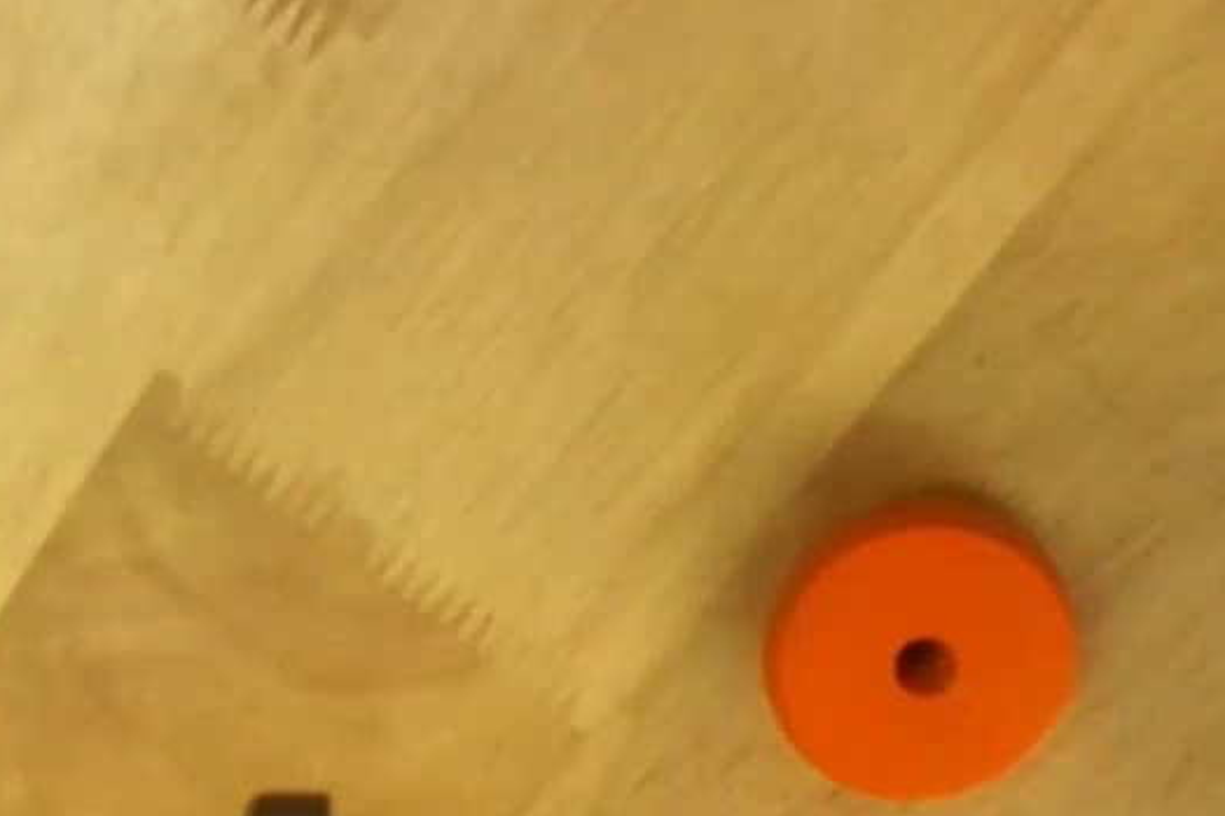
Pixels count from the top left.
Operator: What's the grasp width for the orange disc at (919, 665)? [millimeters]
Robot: ~36mm
